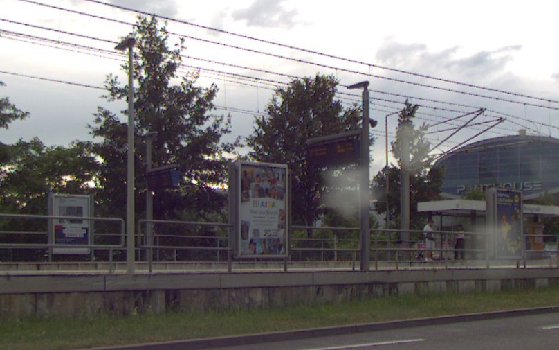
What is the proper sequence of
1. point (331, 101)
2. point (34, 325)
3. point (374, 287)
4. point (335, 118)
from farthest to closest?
point (331, 101) > point (335, 118) > point (374, 287) > point (34, 325)

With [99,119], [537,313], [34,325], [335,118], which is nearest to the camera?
[34,325]

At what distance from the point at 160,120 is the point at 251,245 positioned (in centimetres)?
2535

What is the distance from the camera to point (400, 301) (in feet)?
46.8

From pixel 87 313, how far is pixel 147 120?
27985mm

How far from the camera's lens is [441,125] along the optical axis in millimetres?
34388

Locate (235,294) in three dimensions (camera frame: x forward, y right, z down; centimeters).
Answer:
(1299, -85, 222)

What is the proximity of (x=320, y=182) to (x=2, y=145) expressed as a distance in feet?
74.6

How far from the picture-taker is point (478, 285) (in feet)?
59.8

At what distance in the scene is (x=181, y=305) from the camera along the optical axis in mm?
11878

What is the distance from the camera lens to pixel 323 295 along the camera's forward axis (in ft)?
47.4

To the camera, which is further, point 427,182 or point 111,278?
point 427,182

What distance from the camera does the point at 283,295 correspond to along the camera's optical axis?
13792 mm

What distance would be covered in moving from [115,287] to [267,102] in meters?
35.3

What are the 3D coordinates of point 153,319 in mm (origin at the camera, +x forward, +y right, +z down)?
(10371, -1967, 2148)

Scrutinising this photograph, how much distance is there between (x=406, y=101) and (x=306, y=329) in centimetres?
4597

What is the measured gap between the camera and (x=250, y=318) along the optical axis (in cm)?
1121

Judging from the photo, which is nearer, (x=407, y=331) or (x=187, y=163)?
(x=407, y=331)

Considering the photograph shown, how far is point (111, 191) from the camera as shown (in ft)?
128

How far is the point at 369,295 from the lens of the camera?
1476 centimetres

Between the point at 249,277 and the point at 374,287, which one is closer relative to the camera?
the point at 249,277

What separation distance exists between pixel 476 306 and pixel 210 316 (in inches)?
238

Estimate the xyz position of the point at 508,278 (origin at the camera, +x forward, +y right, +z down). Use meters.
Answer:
(19.20, 6.27, 2.75)
